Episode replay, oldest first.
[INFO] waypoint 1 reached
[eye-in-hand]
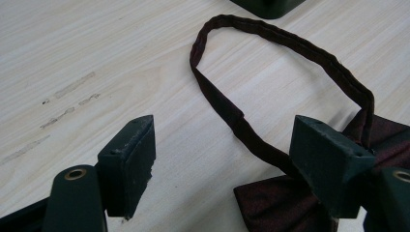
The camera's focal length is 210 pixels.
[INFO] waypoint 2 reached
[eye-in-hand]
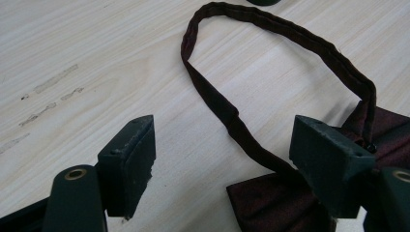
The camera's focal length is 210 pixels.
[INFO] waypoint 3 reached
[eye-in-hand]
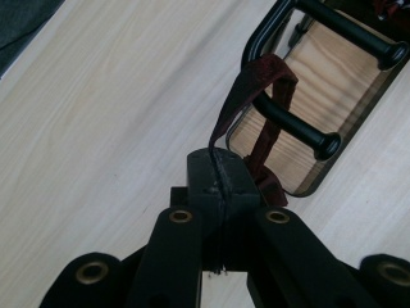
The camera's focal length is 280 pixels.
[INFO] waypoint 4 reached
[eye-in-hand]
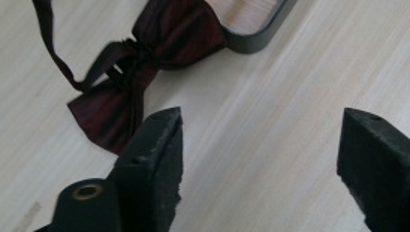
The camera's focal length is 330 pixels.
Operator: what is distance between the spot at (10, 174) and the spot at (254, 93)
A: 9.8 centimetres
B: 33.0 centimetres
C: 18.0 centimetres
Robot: C
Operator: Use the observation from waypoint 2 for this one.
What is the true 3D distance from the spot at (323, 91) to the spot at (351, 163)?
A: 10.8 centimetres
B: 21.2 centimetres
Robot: A
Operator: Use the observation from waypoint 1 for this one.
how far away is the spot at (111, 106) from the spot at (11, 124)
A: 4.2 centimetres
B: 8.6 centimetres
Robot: B
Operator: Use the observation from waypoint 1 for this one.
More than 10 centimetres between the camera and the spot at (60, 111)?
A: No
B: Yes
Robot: B
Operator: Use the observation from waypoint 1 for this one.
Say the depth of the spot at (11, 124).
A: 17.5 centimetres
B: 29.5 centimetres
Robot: A
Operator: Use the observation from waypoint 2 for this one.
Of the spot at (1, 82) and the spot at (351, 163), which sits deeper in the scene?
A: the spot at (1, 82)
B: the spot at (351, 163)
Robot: A
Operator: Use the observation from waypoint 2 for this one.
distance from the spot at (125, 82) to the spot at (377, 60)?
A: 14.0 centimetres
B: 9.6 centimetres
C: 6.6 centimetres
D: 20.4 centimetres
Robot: D
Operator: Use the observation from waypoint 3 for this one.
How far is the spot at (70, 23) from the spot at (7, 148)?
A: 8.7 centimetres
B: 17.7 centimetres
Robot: B
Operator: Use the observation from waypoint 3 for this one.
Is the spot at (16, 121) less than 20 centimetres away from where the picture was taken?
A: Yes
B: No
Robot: B
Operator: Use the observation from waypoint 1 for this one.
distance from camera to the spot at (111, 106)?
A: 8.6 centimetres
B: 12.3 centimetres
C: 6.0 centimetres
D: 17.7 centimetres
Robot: D
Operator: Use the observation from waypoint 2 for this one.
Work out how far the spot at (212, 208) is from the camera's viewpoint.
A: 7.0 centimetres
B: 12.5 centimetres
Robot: B
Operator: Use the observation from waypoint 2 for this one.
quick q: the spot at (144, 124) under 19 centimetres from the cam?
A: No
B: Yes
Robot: B
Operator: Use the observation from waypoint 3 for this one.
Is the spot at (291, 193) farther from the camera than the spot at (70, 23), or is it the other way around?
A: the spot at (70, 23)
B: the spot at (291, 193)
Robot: A
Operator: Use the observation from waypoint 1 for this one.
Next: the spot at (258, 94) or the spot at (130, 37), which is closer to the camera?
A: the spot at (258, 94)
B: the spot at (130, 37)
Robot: A
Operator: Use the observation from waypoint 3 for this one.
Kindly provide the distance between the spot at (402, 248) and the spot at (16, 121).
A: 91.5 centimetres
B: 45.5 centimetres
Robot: B
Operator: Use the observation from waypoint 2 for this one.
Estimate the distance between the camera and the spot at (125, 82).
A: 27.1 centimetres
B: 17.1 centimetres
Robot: B
